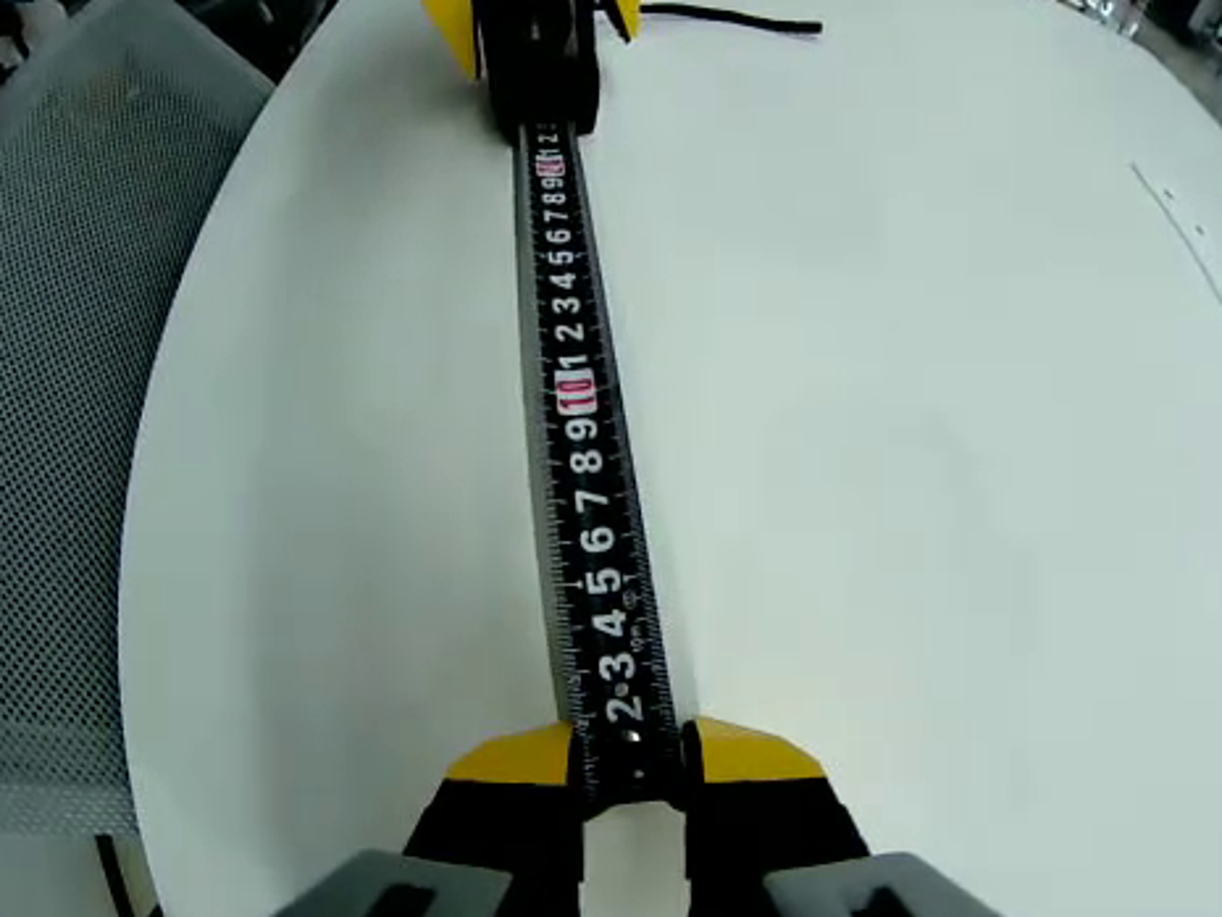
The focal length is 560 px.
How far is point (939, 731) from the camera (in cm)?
12.5
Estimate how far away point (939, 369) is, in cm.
16.4
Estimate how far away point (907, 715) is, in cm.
12.7
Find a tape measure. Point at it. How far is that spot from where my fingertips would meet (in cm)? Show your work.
Where the fingertips would meet: pixel (655, 720), depth ≈ 12.5 cm
Tape measure: pixel (592, 545), depth ≈ 12.9 cm
Ahead = object depth - fingertip depth = 12.9 - 12.5 = 0.4 cm
Right of the fingertips ≈ -1.5 cm
Down from the fingertips ≈ -4.3 cm
Total distance = √(ahead² + right² + down²) = √(0.4² + (-1.5)² + (-4.3)²) = 4.6 cm
